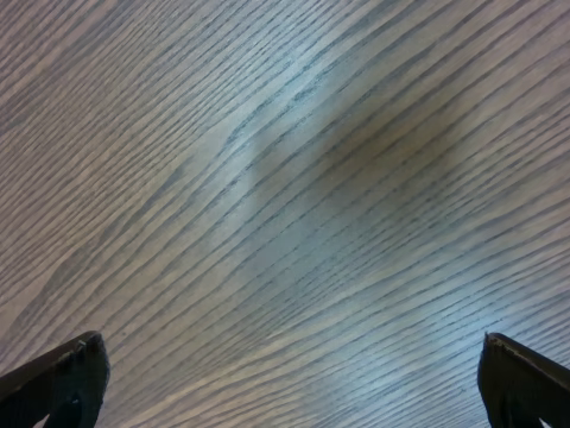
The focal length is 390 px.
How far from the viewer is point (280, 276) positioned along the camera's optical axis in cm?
23.9

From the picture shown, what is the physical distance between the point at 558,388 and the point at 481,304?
0.576 feet

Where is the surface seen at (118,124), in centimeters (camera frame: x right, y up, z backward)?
(-9.8, 5.3, -22.6)

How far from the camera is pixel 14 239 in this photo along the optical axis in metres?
0.258

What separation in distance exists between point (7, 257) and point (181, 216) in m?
0.131

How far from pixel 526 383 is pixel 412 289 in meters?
0.157

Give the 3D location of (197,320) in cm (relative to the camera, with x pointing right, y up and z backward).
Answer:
(-5.8, -7.0, -25.6)

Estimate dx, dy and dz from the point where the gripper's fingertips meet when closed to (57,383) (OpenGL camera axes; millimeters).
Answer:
(-46, 1, 19)

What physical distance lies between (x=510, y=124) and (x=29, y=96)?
27.2cm

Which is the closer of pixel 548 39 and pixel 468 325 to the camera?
pixel 548 39

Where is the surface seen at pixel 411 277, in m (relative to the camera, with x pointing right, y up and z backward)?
(0.075, -0.038, -0.228)

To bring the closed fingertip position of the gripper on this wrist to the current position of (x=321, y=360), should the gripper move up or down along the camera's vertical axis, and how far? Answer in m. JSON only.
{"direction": "down", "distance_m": 0.062}

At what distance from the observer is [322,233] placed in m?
0.228

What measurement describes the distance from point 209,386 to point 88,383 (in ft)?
0.660

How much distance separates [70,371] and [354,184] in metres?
0.168

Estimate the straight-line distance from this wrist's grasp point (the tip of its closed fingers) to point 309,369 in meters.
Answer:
0.175

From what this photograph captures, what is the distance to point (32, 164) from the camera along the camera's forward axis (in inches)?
9.49

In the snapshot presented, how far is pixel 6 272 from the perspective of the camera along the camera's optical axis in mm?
267

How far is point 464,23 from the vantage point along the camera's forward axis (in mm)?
187

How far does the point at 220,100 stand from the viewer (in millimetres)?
214

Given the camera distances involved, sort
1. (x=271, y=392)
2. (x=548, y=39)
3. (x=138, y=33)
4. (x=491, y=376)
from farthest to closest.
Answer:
(x=271, y=392)
(x=138, y=33)
(x=548, y=39)
(x=491, y=376)

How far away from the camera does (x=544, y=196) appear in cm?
20.5

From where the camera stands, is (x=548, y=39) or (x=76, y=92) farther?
(x=76, y=92)

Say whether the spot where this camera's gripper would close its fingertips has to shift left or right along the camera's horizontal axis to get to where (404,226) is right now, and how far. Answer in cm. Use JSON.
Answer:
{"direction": "right", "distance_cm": 6.7}

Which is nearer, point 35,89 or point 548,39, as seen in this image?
point 548,39

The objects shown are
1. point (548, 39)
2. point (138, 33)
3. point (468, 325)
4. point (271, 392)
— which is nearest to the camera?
point (548, 39)

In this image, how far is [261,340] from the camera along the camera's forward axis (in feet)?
0.834
